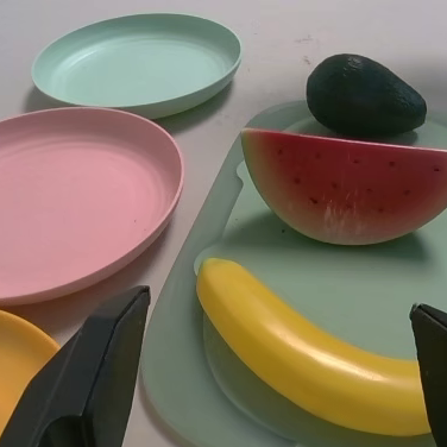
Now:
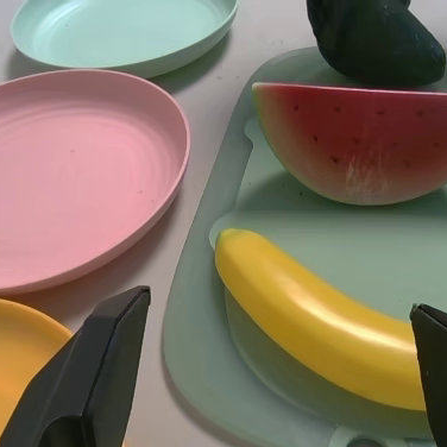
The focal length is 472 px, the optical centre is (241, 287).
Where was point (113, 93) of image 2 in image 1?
[119, 130]
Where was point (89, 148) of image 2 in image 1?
[92, 178]
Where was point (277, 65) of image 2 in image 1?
[272, 115]
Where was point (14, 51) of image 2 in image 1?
[33, 88]
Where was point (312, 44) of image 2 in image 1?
[302, 98]
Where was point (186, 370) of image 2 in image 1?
[161, 385]
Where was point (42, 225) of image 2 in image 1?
[41, 245]
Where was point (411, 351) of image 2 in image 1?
[368, 375]
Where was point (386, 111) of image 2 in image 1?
[360, 160]
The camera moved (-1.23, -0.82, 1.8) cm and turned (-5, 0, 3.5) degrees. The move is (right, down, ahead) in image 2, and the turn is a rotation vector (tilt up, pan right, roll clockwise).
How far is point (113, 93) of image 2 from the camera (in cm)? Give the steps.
Match in image 1: (119, 130)
Lens distortion: small
With the camera's turn undone = (119, 130) rotated by (5, 0, -3.5) degrees = (104, 91)
Shift in x = 104 - 113 = -9 px, too small to triangulate
Estimated depth ~ 34.3 cm
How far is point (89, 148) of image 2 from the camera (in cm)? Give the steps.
Match in image 1: (92, 178)
Lens distortion: small
With the camera's turn undone = (92, 178) rotated by (5, 0, -3.5) degrees = (81, 143)
Shift in x = 81 - 89 = -8 px, too small to triangulate
Estimated depth ~ 32.8 cm
